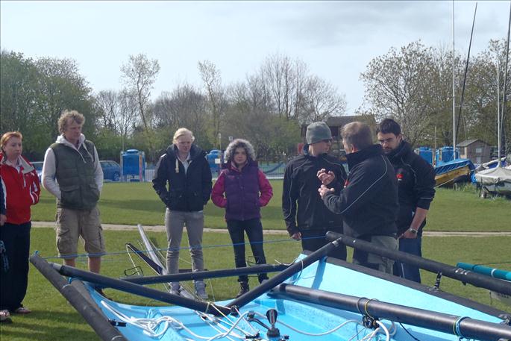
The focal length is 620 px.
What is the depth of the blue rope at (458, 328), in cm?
317.8
